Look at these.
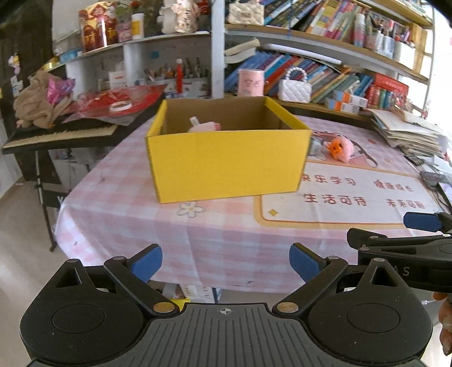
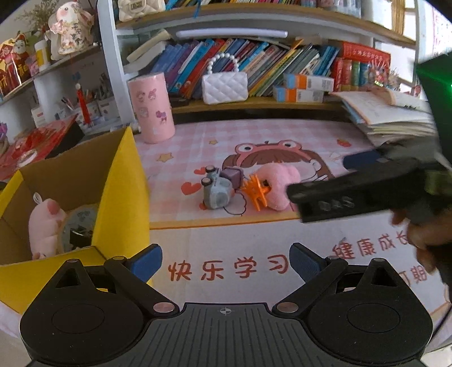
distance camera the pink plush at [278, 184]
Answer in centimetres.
26.4 cm
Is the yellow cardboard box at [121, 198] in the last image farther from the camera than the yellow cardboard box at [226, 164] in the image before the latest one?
no
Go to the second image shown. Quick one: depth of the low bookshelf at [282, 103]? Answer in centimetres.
54.3 cm
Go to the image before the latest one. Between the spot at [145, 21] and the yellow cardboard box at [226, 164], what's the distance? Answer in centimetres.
84.3 cm
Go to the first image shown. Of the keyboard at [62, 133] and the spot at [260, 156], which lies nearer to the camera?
the spot at [260, 156]
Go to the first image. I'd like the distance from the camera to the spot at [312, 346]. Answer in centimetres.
4.2 cm
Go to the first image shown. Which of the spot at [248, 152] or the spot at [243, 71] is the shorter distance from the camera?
the spot at [248, 152]
